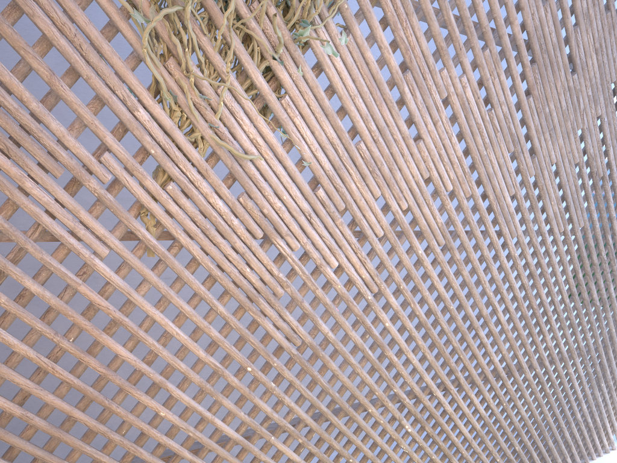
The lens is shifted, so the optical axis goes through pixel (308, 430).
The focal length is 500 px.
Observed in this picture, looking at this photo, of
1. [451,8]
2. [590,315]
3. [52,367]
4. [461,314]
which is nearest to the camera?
[52,367]

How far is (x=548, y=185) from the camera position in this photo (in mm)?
2473

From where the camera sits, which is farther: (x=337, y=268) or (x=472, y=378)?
(x=472, y=378)

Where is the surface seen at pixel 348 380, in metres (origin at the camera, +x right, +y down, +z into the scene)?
(0.17, -0.22, 2.13)

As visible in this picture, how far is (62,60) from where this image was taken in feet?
7.66

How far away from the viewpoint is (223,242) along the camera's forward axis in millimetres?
1605

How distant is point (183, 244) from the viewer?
5.05 feet

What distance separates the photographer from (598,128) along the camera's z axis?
2555 millimetres

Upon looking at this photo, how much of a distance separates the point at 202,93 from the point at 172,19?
17 centimetres

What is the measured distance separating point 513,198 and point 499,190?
216 mm

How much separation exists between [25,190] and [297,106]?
0.88 meters

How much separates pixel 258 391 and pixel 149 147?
215cm

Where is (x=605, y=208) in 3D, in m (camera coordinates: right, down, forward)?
(1.78, -1.33, 2.98)

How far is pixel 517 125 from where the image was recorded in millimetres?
2205

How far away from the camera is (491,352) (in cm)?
267

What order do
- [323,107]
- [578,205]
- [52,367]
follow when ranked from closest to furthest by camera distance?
[52,367], [323,107], [578,205]

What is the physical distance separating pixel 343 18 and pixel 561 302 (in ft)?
6.83

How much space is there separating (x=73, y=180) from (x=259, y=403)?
3.01ft

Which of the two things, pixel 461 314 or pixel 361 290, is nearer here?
pixel 361 290

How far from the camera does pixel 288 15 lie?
149 cm

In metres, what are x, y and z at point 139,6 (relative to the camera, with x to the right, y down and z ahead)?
(-0.43, -1.08, 1.26)

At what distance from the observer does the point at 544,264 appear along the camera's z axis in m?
2.68

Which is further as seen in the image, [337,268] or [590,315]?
[590,315]
